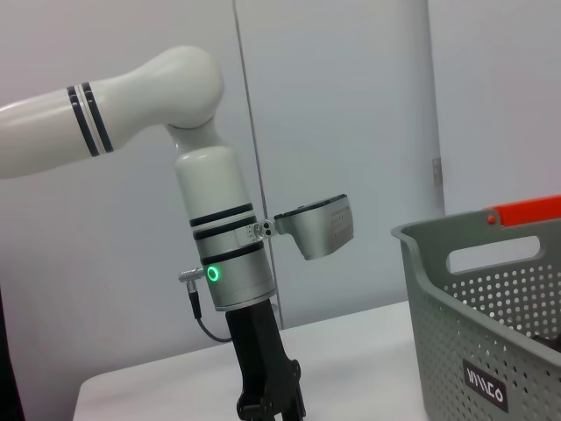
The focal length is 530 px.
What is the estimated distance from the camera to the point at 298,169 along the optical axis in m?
0.851

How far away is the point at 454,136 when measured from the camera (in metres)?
0.829

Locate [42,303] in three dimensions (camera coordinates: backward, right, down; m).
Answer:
(-0.802, -0.365, 0.135)

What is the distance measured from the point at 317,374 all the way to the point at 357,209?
305mm

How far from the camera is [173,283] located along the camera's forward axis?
83.8cm

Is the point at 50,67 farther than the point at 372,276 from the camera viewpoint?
No

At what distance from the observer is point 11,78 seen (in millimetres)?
748

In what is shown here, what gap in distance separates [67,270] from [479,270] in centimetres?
58.2

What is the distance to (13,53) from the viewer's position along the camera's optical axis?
0.743 meters

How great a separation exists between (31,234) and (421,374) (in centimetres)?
58.2

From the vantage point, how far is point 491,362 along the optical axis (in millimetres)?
380

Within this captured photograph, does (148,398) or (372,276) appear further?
(372,276)

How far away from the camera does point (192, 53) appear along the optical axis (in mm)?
462

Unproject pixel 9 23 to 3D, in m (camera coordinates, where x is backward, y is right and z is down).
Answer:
(-0.736, -0.381, -0.261)

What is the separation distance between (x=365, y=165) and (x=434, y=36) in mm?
220

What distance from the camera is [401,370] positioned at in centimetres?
65.4

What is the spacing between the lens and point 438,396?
0.486 meters

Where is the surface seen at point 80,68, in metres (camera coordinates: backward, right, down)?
(-0.762, -0.293, -0.205)

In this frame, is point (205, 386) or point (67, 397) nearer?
point (205, 386)

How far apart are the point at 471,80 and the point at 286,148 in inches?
11.43

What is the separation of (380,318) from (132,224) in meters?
0.409
